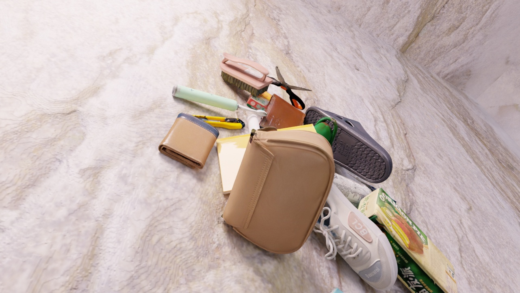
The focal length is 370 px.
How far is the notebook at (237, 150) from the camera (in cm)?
72.2
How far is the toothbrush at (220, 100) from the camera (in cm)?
83.8
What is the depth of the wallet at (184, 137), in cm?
70.2
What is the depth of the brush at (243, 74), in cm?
94.9
